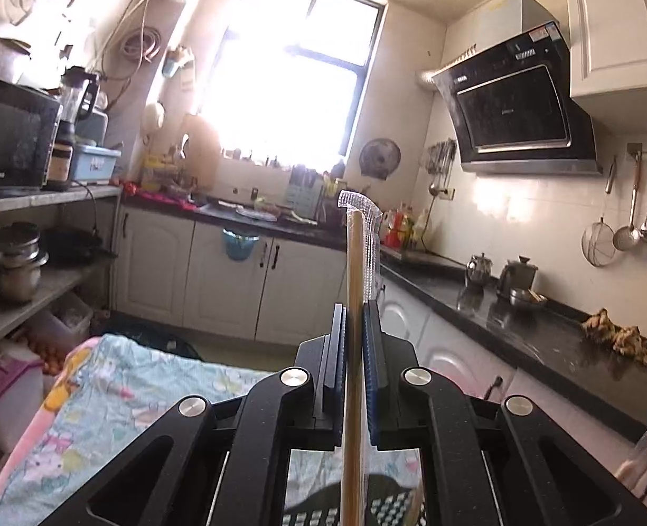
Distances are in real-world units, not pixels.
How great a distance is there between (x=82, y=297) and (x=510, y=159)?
2.180 m

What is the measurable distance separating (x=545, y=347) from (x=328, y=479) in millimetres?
557

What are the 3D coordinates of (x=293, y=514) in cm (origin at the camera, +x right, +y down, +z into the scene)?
(-3.1, 21.7, 21.8)

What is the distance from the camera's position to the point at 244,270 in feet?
5.378

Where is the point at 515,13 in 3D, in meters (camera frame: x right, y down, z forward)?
(0.816, -1.072, 0.909)

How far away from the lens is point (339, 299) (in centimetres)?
179.3

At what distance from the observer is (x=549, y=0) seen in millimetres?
974

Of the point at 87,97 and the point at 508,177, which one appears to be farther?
the point at 508,177

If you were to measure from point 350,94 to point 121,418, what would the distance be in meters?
2.384

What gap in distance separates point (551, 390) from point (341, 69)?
2.381 metres

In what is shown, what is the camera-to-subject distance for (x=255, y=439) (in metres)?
0.059

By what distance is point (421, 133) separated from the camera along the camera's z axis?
7.293 feet

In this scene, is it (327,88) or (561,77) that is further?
(327,88)

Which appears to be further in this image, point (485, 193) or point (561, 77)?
point (485, 193)

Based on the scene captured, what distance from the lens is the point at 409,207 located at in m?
2.156

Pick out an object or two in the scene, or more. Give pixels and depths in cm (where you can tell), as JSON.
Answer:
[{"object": "dark green perforated plastic basket", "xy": [326, 506], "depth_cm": 22.8}, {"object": "clear plastic sleeve", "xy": [354, 376]}]

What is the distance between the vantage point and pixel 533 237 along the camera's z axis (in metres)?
1.187

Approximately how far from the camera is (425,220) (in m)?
1.926
